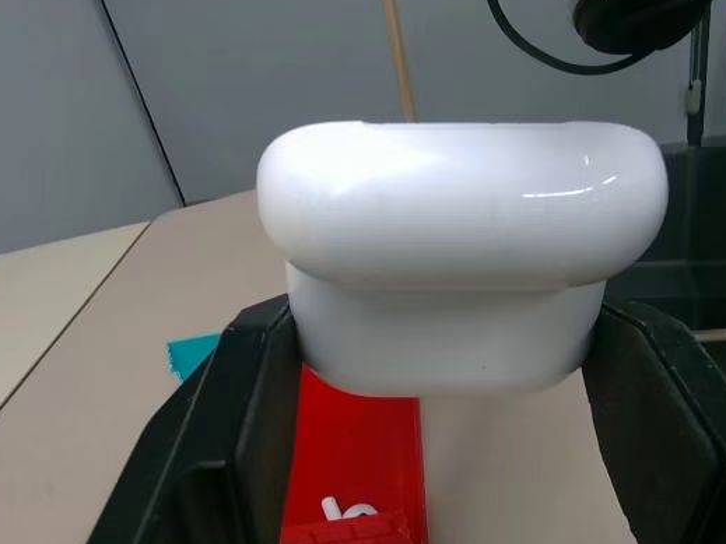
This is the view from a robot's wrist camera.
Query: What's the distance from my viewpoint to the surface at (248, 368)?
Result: 7.3 centimetres
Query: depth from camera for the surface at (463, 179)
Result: 6.6 centimetres
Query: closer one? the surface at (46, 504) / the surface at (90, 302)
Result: the surface at (46, 504)
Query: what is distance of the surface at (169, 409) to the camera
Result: 6.7 centimetres
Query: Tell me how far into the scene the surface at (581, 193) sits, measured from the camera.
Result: 6.5 centimetres
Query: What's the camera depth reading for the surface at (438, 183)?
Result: 6.6 centimetres
